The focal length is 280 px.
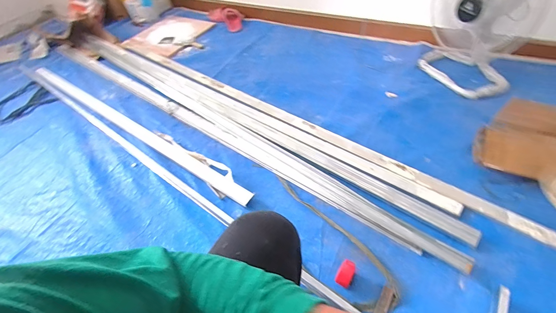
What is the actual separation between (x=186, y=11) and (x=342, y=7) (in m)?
1.071

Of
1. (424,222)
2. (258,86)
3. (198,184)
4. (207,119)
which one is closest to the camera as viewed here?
(424,222)

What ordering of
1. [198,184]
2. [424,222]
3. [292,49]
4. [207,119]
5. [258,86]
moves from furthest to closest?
1. [292,49]
2. [258,86]
3. [207,119]
4. [198,184]
5. [424,222]

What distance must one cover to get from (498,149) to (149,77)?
5.138 ft

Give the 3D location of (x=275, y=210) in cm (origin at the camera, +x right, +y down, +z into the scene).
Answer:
(-0.9, 18.1, 94.5)

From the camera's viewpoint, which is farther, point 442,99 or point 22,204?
point 442,99

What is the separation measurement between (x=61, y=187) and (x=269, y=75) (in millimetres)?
1031

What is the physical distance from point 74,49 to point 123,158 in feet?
3.547

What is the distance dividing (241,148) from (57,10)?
1.986 m

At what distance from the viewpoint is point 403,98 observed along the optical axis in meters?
1.275

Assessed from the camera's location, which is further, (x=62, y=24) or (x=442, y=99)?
(x=62, y=24)

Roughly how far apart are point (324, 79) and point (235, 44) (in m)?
0.630

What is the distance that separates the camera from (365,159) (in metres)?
1.039

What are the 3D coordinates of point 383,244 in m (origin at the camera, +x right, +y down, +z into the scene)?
(0.314, 0.261, 0.835)

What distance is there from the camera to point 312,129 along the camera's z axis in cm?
116.1

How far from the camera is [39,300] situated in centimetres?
18.7

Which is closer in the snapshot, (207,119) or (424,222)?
(424,222)

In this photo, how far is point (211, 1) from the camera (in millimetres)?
1991

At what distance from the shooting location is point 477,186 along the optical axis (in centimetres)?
93.7

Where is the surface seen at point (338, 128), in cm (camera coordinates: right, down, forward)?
(25.2, -11.5, 116.5)

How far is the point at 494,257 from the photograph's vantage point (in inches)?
30.69

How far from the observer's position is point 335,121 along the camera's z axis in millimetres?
1201

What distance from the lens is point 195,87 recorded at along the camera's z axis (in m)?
1.387
